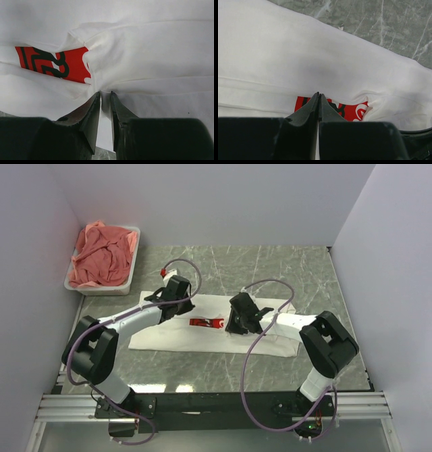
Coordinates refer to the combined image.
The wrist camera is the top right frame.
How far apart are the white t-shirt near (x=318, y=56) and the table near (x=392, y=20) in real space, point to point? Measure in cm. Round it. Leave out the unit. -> 17
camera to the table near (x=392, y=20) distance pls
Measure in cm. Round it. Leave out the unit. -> 26
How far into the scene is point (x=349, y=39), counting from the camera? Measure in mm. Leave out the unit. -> 230
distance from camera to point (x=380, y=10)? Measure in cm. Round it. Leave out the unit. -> 24
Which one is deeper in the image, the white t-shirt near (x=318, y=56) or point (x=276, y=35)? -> white t-shirt near (x=318, y=56)
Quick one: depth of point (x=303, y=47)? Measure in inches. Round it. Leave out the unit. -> 8
